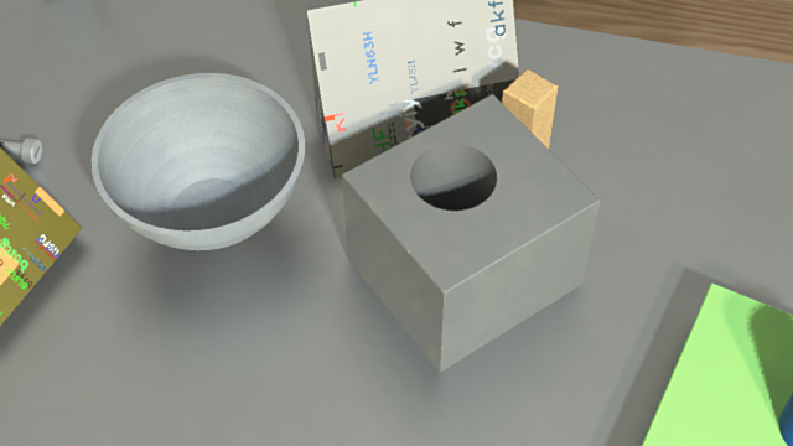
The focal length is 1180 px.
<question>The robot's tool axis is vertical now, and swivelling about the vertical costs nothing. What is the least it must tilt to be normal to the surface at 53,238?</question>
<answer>49 deg</answer>
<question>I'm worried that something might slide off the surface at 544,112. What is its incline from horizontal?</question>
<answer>90 deg</answer>
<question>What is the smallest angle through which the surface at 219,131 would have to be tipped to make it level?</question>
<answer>56 deg</answer>
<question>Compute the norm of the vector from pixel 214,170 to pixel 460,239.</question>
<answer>0.141m</answer>
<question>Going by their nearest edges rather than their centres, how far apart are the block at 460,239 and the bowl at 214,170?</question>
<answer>0.021m</answer>
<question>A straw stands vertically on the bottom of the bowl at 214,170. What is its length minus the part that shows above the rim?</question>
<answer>0.041m</answer>
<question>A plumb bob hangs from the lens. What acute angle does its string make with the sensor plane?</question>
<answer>53 deg</answer>
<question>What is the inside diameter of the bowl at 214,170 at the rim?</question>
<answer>0.083m</answer>
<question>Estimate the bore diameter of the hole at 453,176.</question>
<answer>0.034m</answer>
